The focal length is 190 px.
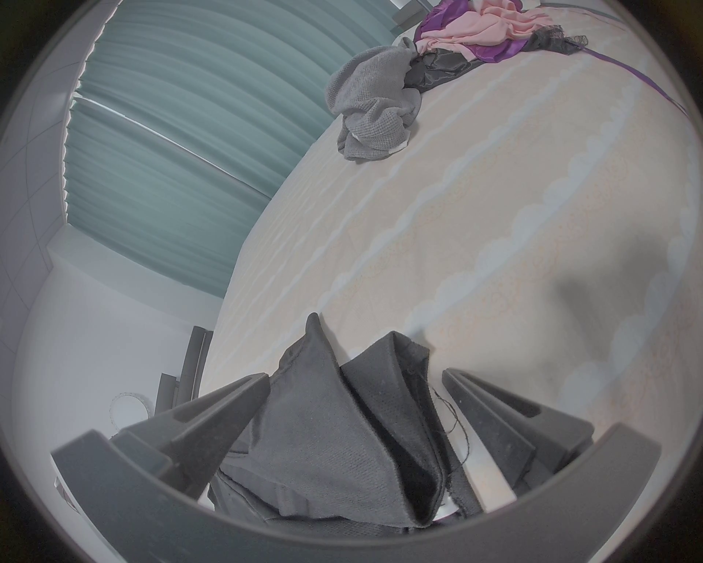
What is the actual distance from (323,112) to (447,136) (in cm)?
139.3

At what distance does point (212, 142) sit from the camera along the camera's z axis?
3.347ft

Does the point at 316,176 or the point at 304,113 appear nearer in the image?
the point at 316,176

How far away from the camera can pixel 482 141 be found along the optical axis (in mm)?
117

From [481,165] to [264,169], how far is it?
1603 mm

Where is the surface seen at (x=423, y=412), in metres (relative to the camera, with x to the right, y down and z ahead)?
(0.035, 0.063, 0.078)

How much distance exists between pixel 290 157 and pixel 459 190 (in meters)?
1.515

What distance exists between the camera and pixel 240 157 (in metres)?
1.162

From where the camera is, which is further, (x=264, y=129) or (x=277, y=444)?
(x=264, y=129)

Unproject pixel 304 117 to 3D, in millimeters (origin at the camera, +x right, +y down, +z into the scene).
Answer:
(-332, -1143, 1044)

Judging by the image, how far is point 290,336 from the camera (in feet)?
0.701

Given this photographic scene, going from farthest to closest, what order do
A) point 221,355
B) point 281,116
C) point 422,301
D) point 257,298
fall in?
point 281,116
point 221,355
point 257,298
point 422,301

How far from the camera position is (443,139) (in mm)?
153

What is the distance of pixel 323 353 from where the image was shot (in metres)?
0.145

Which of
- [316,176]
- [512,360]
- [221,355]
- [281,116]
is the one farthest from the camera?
[281,116]

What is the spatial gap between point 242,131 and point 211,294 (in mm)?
2118

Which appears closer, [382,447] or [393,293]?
[382,447]

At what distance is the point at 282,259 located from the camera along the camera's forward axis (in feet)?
1.175

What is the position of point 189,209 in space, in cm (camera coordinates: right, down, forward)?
(-152.5, -68.1, 138.0)

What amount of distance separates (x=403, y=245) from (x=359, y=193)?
0.123m

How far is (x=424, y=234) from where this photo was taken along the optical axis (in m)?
0.130

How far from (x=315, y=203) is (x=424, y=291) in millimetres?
303

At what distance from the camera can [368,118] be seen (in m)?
0.176
